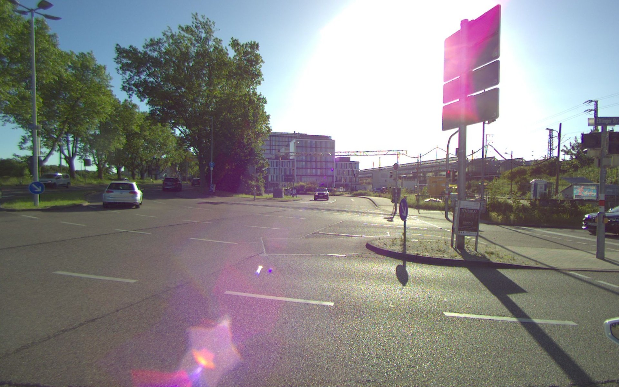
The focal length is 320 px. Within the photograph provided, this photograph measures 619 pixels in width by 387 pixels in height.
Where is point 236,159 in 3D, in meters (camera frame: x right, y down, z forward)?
(-10.19, -4.74, 42.66)

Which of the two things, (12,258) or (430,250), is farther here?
(430,250)

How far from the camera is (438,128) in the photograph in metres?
9.19

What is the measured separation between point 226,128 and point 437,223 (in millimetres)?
31533

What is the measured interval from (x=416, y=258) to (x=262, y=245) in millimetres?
3669

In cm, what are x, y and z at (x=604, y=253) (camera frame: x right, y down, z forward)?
(797, 152, 863)

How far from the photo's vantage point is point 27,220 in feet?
34.8

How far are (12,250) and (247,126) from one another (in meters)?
37.9

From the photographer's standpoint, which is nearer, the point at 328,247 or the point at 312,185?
the point at 328,247

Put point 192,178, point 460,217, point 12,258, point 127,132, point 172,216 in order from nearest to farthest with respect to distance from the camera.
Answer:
point 12,258 → point 460,217 → point 172,216 → point 192,178 → point 127,132

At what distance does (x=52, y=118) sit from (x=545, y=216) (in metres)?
59.9

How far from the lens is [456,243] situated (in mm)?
8454

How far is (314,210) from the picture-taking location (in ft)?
67.9

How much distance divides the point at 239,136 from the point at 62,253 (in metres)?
35.6

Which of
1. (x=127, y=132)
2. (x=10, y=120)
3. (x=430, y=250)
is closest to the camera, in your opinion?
(x=430, y=250)

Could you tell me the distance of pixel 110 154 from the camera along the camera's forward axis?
73767 millimetres

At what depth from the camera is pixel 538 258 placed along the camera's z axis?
25.3ft

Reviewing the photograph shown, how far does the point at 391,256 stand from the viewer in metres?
7.45

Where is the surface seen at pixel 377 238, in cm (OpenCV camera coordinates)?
(193, 120, 936)

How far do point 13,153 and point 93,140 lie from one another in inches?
687

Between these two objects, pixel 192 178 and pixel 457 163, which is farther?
pixel 192 178

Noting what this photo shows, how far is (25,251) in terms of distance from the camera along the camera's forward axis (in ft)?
19.9

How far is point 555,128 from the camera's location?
3122cm
